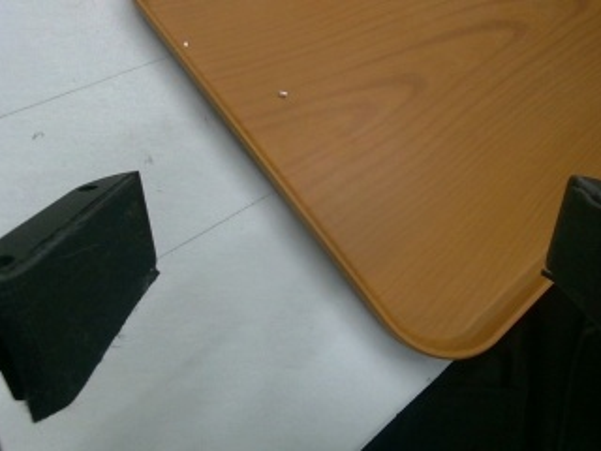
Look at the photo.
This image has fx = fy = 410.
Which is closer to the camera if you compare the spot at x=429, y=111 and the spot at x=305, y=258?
spot at x=305, y=258

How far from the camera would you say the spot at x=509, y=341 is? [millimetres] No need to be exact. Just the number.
171

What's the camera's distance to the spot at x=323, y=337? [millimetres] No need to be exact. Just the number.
162

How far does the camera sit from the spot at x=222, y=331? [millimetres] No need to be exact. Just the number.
156

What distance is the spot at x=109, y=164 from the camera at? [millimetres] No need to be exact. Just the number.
177

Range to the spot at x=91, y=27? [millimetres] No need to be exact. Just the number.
205

